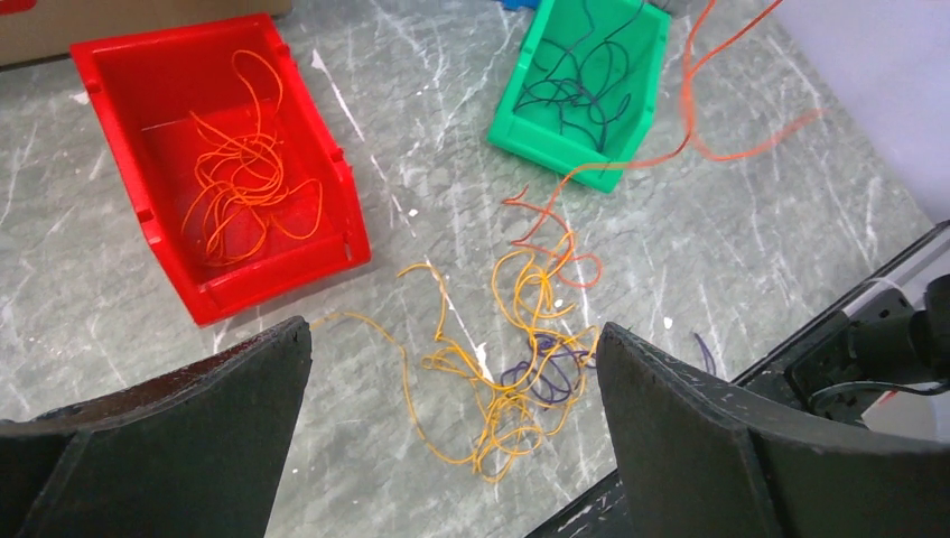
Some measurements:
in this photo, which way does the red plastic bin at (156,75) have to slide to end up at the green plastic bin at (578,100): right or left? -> right
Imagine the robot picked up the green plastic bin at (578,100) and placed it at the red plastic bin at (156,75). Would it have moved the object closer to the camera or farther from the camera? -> closer
